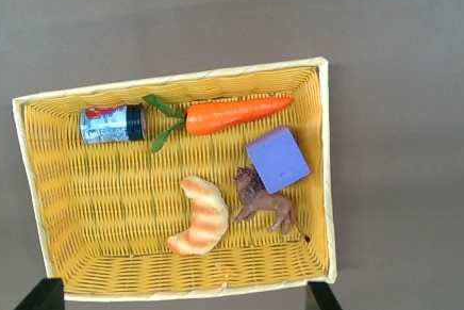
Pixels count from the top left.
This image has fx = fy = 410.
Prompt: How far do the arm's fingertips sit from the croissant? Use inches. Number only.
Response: 15.8

